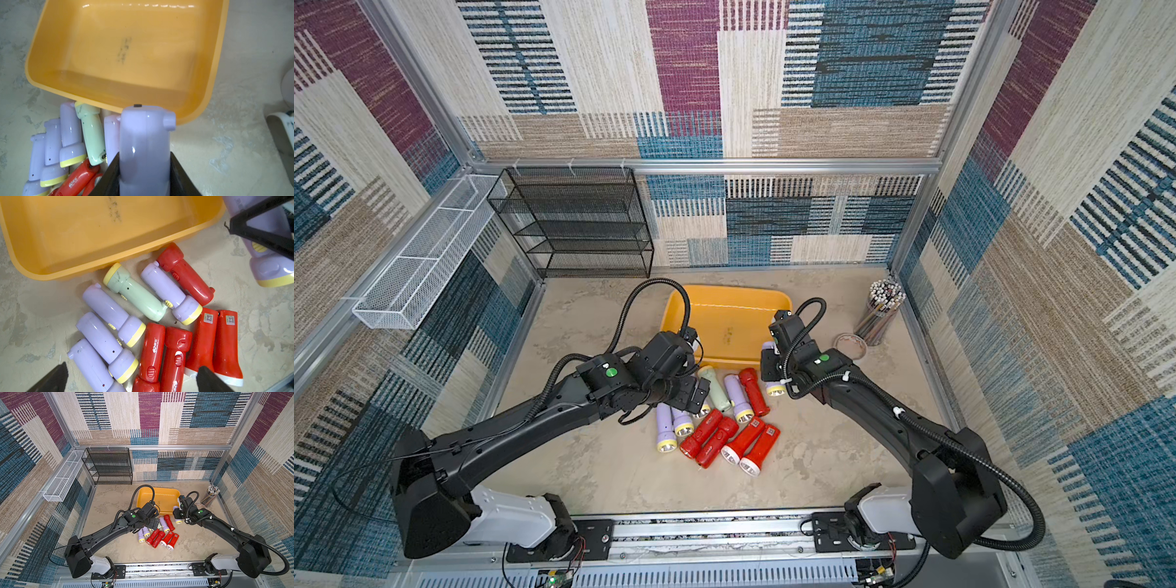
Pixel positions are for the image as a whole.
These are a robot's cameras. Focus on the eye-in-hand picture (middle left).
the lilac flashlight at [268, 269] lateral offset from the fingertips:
0.144 metres to the right
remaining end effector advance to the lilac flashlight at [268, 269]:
0.078 metres
